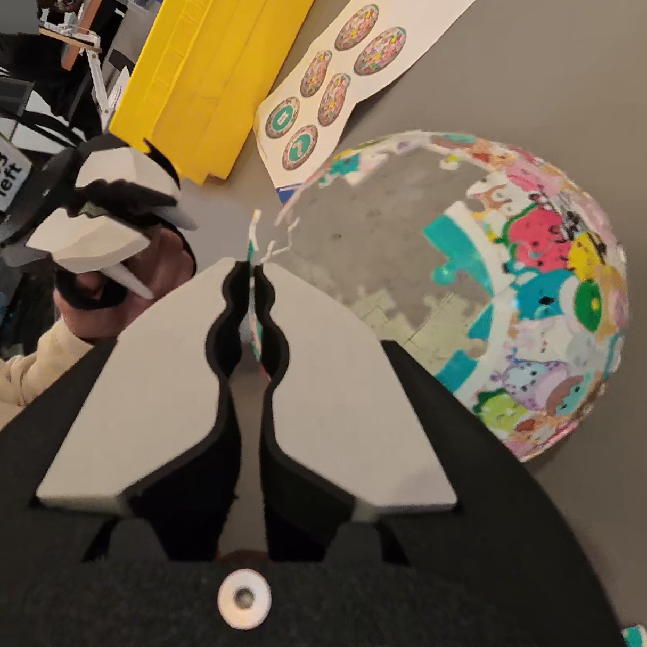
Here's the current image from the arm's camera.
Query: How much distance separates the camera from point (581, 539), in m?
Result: Point (581, 539) sits about 0.191 m away.
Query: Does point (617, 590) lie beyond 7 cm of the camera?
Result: yep
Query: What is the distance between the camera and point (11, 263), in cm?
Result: Depth: 20.4 cm.
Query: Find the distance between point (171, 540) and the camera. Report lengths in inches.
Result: I'd estimate 11.0 in.
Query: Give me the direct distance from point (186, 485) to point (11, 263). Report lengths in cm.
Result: Looks like 21.0 cm.
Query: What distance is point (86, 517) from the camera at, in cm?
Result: 5.7 cm, roughly.
